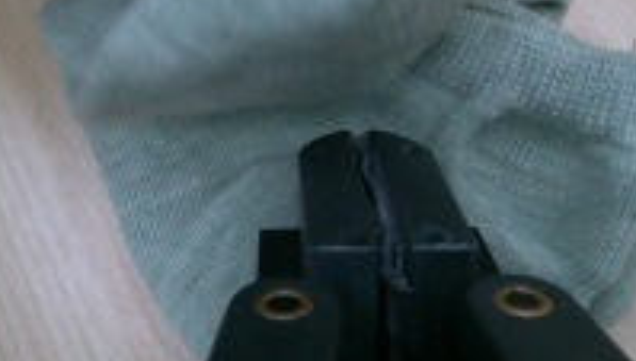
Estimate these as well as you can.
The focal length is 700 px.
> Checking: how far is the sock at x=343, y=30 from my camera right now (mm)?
64 millimetres
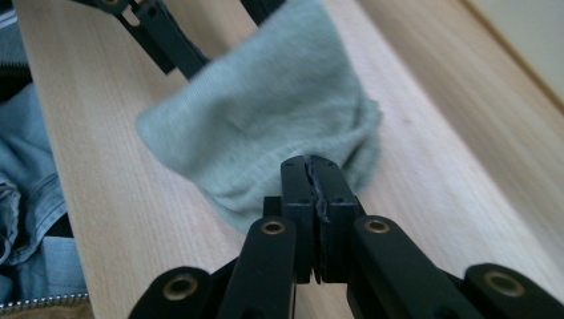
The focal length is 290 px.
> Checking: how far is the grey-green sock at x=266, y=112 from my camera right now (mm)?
92 millimetres
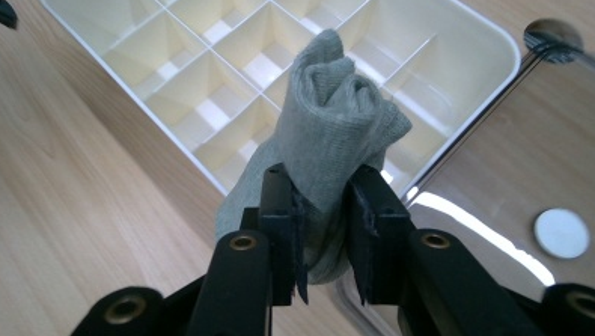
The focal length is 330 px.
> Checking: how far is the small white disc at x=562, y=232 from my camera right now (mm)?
243 millimetres
